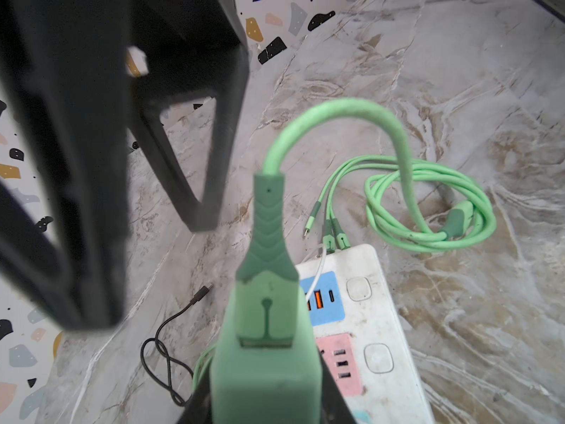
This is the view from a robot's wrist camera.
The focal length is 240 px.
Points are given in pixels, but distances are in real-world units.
Query: Distance between the point at (100, 358) and the point at (545, 369) please
Result: Best guess: 444 millimetres.
Query: i need the depth for the point at (374, 252)
Result: Maybe 181 millimetres.
Query: Camera-to-point at (314, 371) range?
Result: It's about 61 millimetres away.
Query: Which is closest to the camera between the point at (545, 369) and the point at (391, 187)?
Result: The point at (545, 369) is closer to the camera.
Query: Which is the closer of the two, the point at (100, 358) or the point at (313, 52)?
Result: Looks like the point at (100, 358).
